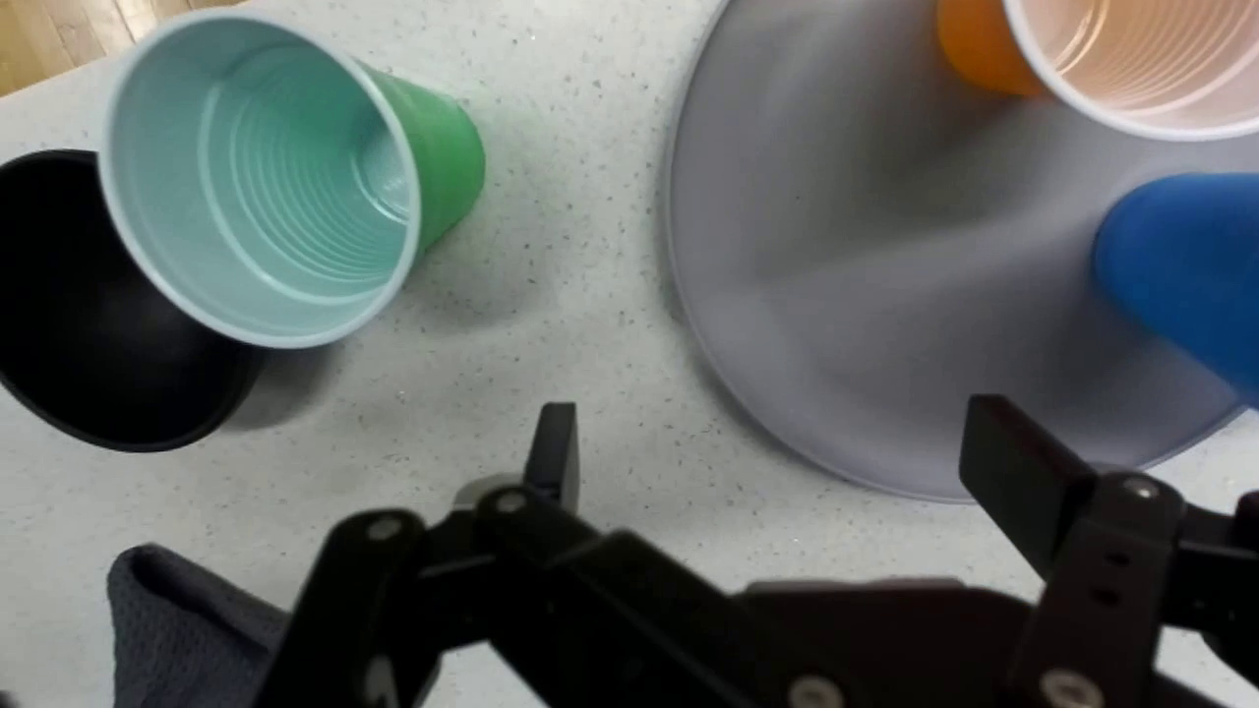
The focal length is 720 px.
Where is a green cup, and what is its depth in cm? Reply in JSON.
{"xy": [295, 165], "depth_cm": 27.1}
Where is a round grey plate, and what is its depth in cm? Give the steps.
Pixel: (893, 198)
Edges: (937, 498), (970, 88)
Size in the image = √((970 - 937)² + (498 - 88)²) = 411 px
Physical size ≈ 17.5 cm
Distance = focal length · physical size / size in the image = 720 · 17.5 / 411 = 30.7 cm
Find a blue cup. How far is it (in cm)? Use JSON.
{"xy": [1177, 237], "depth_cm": 23.8}
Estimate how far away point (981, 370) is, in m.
0.311
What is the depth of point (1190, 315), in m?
0.227
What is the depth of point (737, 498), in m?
0.348
